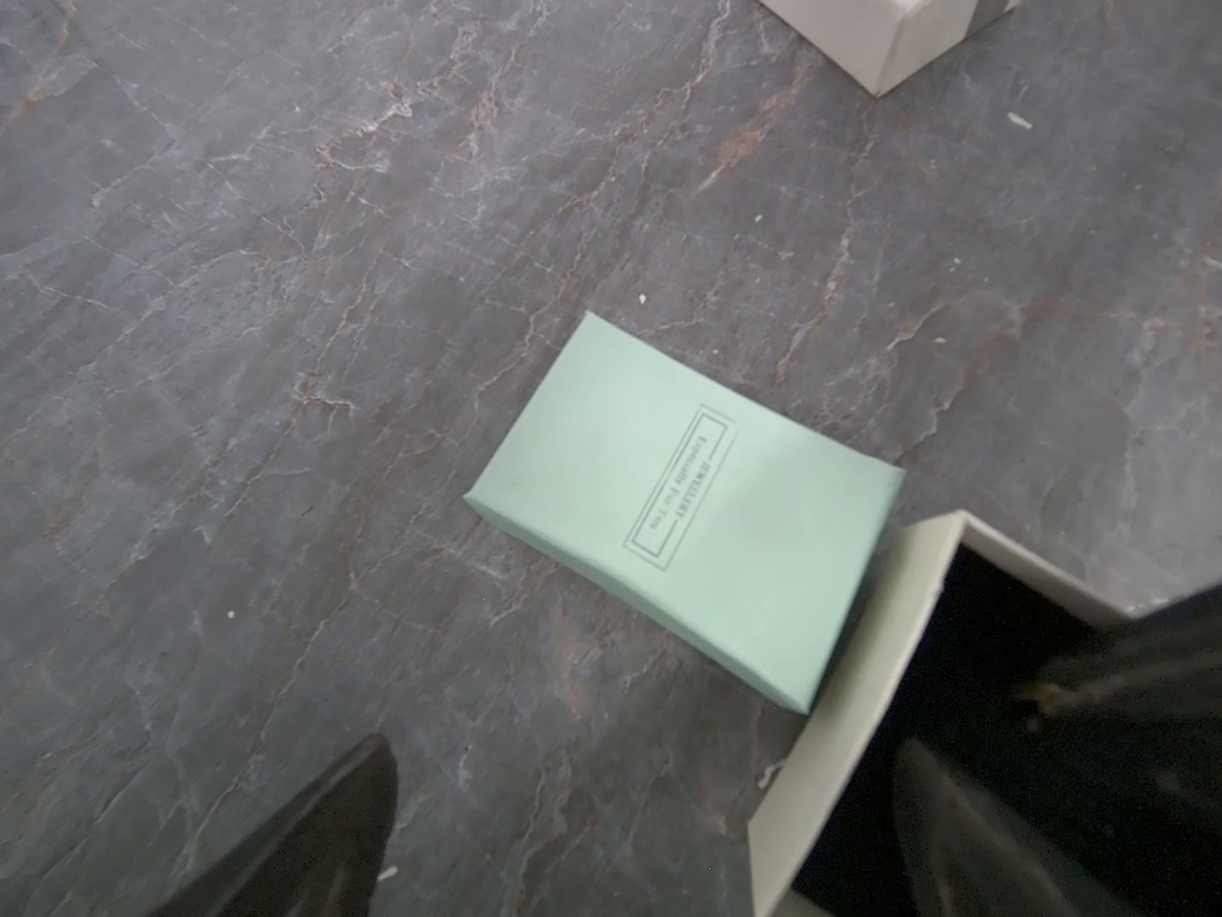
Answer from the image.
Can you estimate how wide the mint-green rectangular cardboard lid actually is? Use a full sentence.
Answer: The real width of the mint-green rectangular cardboard lid is roughly 48 millimetres.
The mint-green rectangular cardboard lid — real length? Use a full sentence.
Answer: The longest measurement of the mint-green rectangular cardboard lid is around 79 millimetres.
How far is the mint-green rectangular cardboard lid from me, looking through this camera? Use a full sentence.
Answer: Relative to the camera, the mint-green rectangular cardboard lid sits at a depth of 107 millimetres.
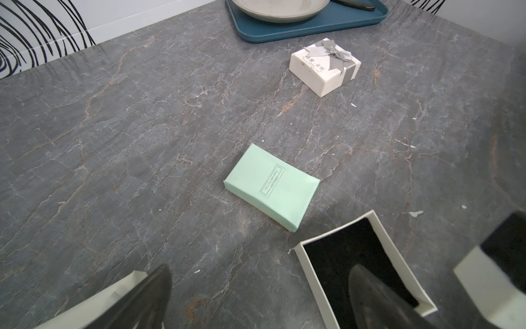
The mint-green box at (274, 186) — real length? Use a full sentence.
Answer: The longest measurement of the mint-green box at (274, 186) is around 78 millimetres.
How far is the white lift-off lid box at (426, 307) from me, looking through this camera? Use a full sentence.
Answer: Relative to the camera, the white lift-off lid box at (426, 307) sits at a depth of 135 millimetres.
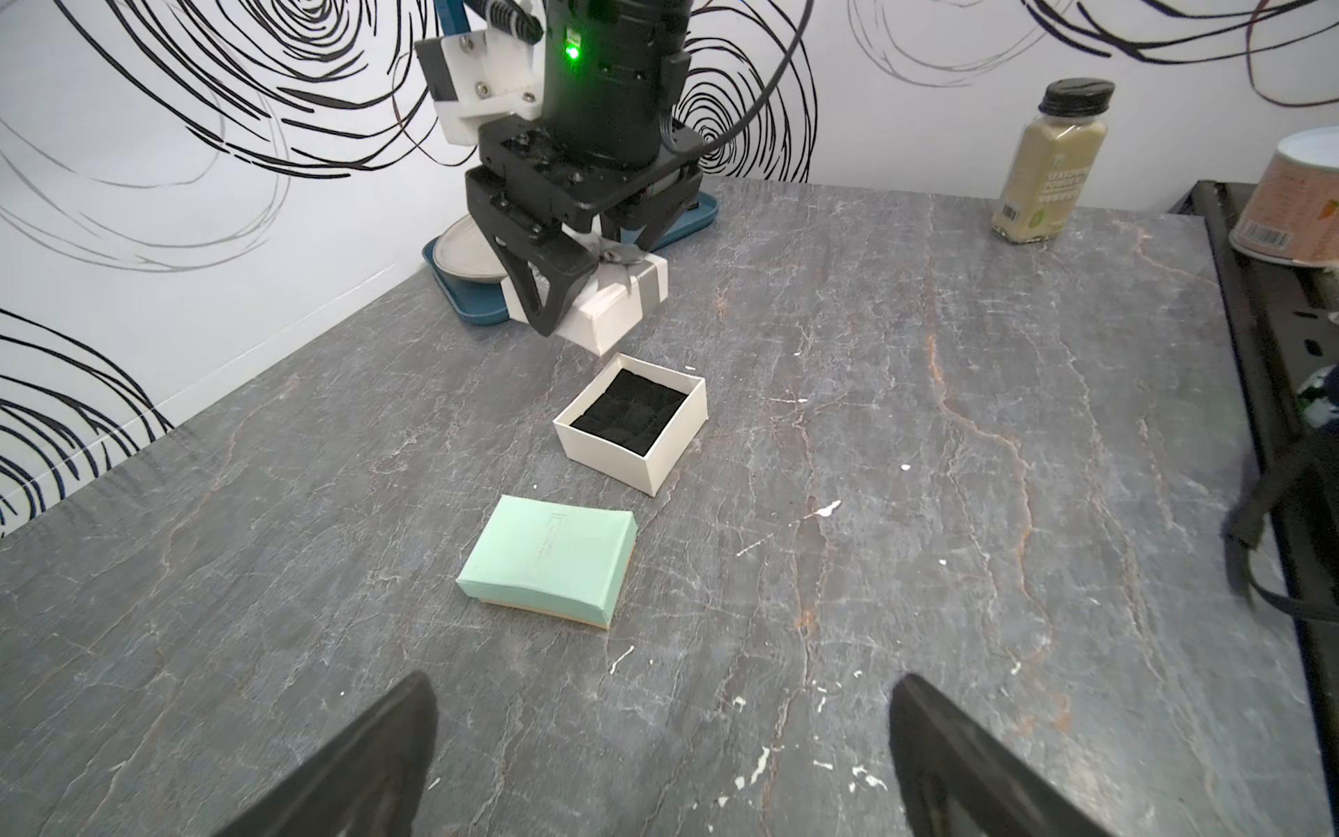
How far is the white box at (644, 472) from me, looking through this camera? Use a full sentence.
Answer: Relative to the camera, the white box at (644, 472) sits at a depth of 282 millimetres.
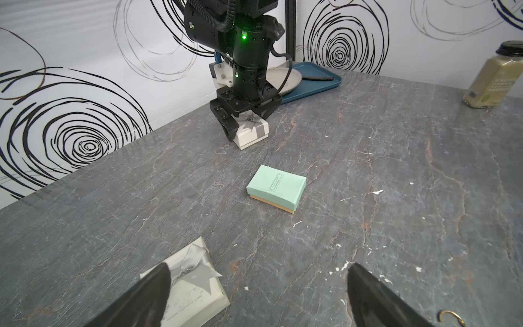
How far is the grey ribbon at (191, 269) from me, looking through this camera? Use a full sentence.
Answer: Relative to the camera, the grey ribbon at (191, 269) sits at a depth of 198 millimetres.
